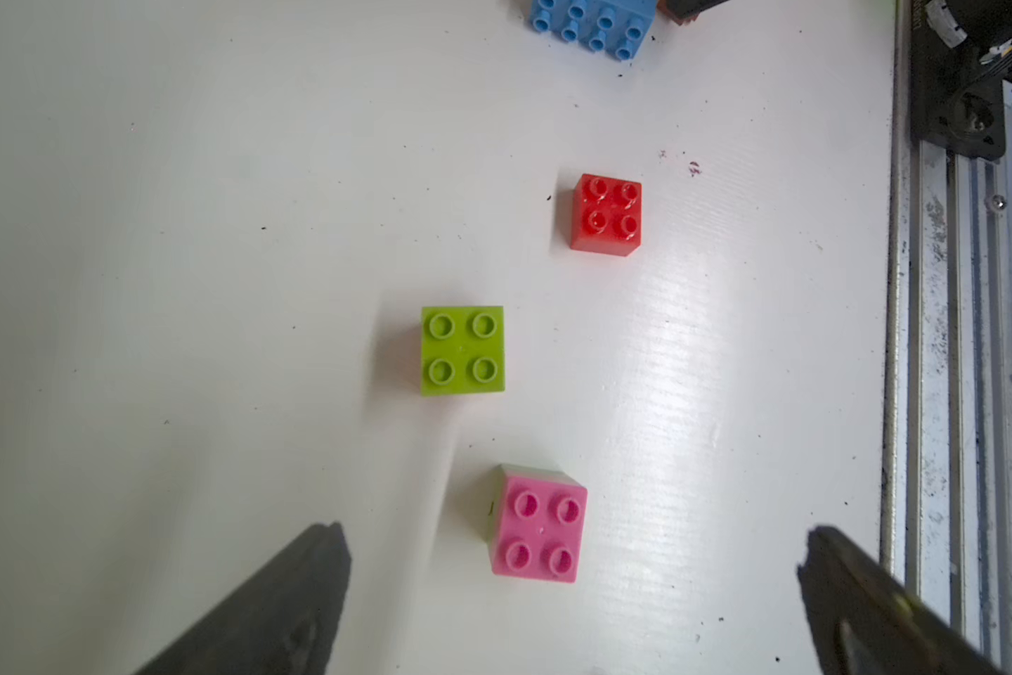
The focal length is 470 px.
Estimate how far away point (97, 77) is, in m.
0.204
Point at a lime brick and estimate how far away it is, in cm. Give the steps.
Location: (462, 351)
Edge pixels: (422, 351), (504, 351)
Apparent span = 504 − 422 = 82 px
Actual span ≈ 3.1 cm
Depth = focal length × actual span / apparent span = 470 × 3.1 / 82 = 17.8 cm
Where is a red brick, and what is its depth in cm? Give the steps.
Location: (607, 214)
Edge pixels: (572, 211), (641, 220)
Apparent span = √((641 − 572)² + (220 − 211)²) = 70 px
Actual span ≈ 3.4 cm
Depth = focal length × actual span / apparent span = 470 × 3.4 / 70 = 22.8 cm
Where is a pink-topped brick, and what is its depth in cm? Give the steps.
Location: (542, 524)
Edge pixels: (494, 518), (583, 529)
Apparent span = √((583 − 494)² + (529 − 518)²) = 90 px
Actual span ≈ 3.4 cm
Depth = focal length × actual span / apparent span = 470 × 3.4 / 90 = 17.8 cm
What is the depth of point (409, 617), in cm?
19.3
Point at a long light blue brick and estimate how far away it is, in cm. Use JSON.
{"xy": [591, 5], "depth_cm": 24.4}
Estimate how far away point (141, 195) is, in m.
0.200
